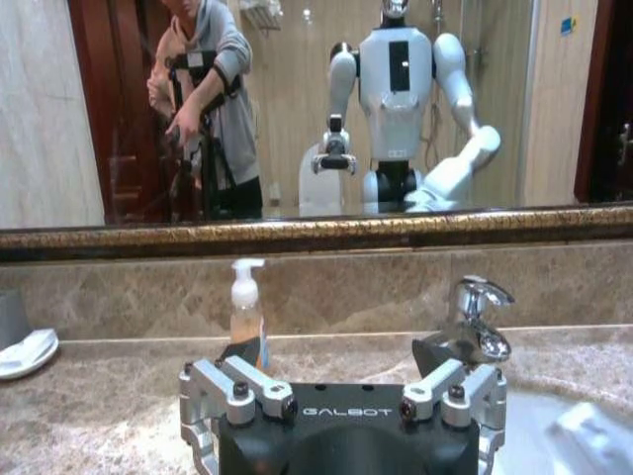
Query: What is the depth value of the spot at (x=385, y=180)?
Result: approx. 46.1 inches
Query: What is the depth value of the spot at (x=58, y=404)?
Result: approx. 18.8 inches
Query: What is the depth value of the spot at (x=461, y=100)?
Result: approx. 44.4 inches
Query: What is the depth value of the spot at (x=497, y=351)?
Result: approx. 15.9 inches
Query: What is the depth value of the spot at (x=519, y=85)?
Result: approx. 81.3 inches
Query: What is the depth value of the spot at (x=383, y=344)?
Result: approx. 22.1 inches
